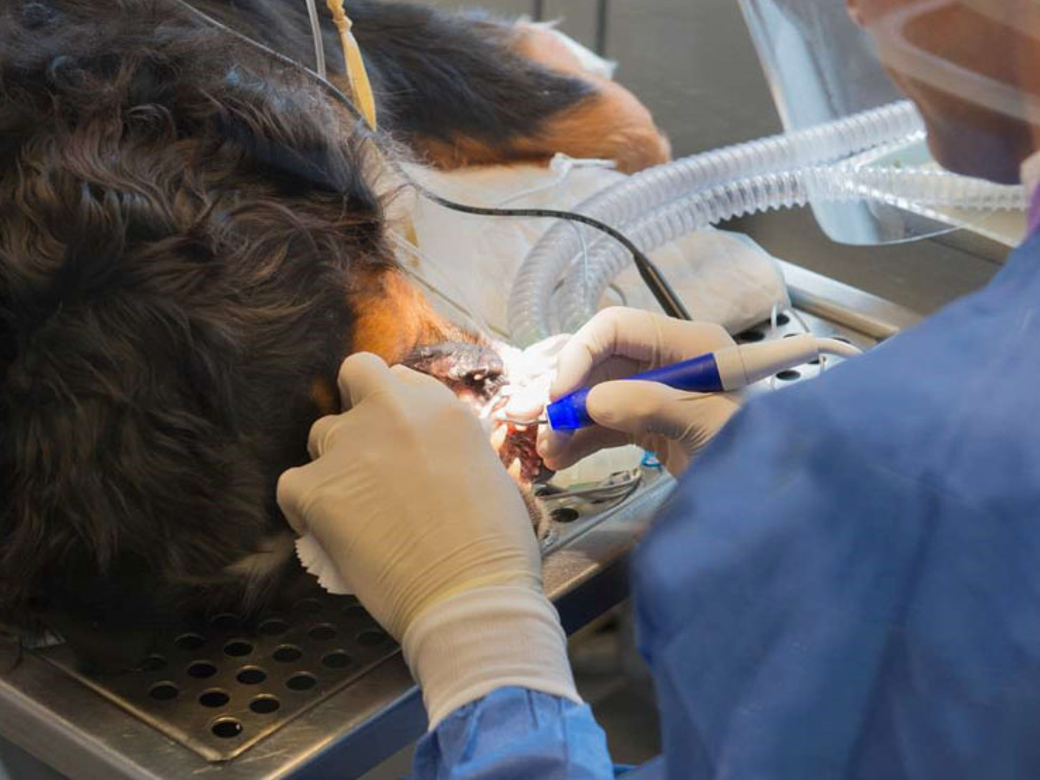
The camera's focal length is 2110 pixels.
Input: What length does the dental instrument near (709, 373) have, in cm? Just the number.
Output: 17.8
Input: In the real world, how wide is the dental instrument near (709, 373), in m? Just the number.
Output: 0.019
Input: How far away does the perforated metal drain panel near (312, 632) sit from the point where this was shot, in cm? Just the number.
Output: 106.9
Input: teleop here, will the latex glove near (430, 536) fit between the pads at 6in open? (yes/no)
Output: Yes.
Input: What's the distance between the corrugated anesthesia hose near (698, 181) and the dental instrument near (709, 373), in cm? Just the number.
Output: 38.4
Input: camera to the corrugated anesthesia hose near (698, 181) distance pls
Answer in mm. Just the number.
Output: 1417
